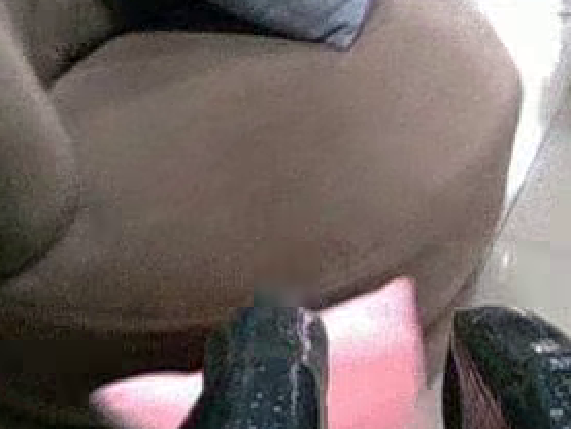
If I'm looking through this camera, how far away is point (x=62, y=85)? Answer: approx. 91.9 cm
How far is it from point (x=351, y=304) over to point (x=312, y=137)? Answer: approx. 19.2 cm
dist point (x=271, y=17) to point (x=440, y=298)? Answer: approx. 35.2 cm
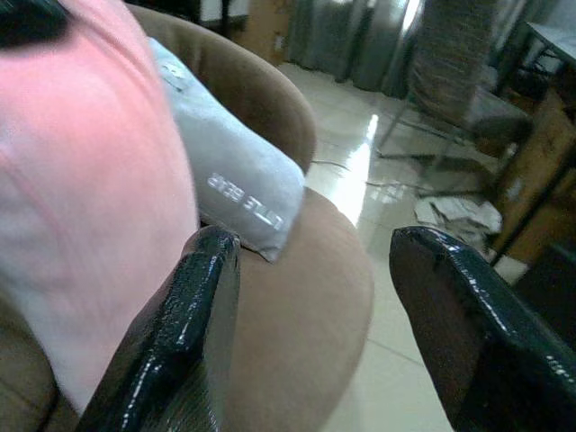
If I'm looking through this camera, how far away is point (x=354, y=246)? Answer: approx. 71.3 cm
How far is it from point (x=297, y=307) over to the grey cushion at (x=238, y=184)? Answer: approx. 21.2 cm
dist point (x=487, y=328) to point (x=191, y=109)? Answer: approx. 57.3 cm
